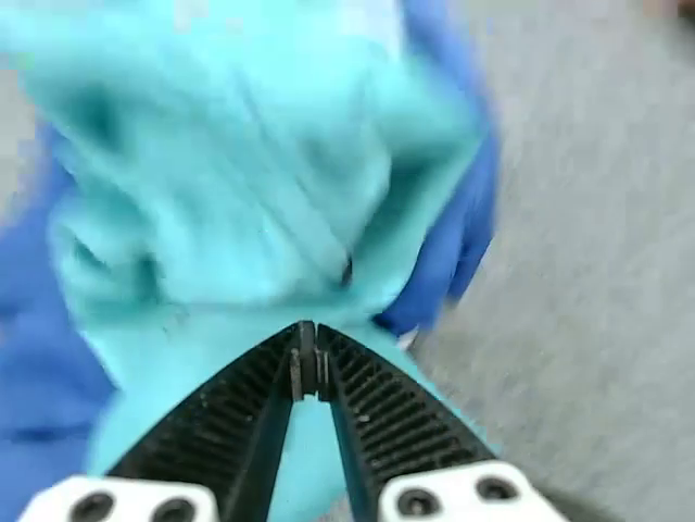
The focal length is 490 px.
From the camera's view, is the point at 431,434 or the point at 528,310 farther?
the point at 528,310

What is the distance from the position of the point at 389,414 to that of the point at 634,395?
0.21m

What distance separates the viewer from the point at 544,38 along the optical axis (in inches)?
9.90

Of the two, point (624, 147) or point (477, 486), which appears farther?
point (624, 147)

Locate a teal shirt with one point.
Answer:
(250, 163)

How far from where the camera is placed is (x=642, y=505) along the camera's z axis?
24.4 centimetres

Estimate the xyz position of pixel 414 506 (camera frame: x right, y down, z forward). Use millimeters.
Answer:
(12, 37, 74)

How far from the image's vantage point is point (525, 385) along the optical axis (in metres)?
0.24

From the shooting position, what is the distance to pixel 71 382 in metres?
0.22

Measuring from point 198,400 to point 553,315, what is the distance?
19.9cm

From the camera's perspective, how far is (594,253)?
249 millimetres

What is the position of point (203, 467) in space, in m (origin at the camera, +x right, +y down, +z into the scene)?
(-0.021, 0.035, 0.081)

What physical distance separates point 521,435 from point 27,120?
0.971 ft

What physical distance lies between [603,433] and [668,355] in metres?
0.05

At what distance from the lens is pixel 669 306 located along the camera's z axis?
0.25m

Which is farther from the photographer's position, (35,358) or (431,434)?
(35,358)

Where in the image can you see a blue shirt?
(456,228)

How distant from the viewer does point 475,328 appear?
0.24 m

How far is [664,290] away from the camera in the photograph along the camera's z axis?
9.92 inches
